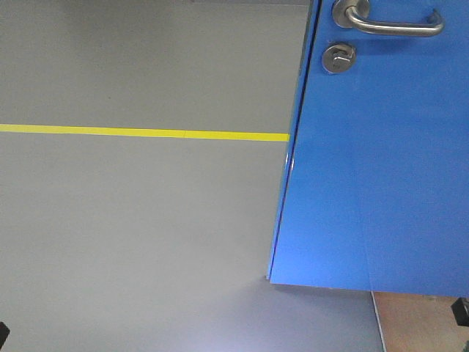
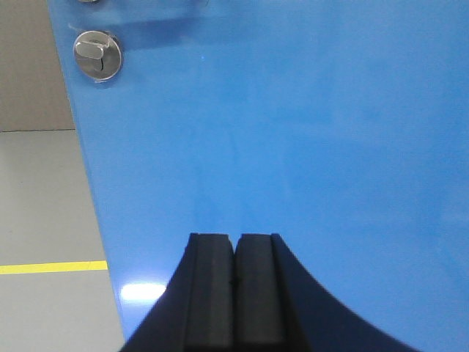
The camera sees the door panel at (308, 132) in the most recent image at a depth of 43.6 cm.
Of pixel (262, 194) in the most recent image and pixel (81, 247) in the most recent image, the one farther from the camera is pixel (81, 247) in the most recent image.
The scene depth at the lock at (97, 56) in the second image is 38.8 cm.
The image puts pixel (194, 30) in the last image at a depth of 38.6 cm.
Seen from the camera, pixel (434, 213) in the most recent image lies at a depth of 48.7 cm.
